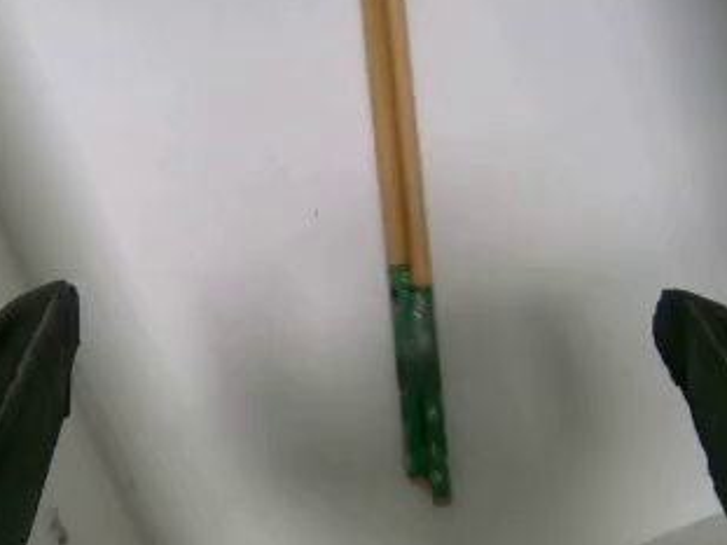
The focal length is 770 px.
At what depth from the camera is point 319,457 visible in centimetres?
25.6

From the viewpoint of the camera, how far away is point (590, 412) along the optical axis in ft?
0.862

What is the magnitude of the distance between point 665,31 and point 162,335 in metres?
0.195

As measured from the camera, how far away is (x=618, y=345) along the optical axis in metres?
0.264

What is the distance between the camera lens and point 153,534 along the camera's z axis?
0.819ft

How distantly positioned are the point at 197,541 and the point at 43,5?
0.599 feet

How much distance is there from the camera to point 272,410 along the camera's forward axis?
254 millimetres

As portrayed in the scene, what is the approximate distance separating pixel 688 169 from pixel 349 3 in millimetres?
126

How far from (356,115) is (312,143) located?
1.7 centimetres

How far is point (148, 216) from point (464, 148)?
106 millimetres

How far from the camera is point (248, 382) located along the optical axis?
0.252m

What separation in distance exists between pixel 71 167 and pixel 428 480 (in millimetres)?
158

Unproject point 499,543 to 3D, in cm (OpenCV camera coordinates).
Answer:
(4.6, 9.3, 26.0)

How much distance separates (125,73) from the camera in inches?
9.69

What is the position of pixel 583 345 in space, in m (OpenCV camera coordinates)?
(0.074, 0.025, 0.263)

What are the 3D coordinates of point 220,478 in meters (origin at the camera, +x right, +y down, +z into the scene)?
(-0.048, 0.070, 0.252)

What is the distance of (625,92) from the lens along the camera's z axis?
0.868 ft

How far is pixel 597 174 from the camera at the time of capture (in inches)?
10.40
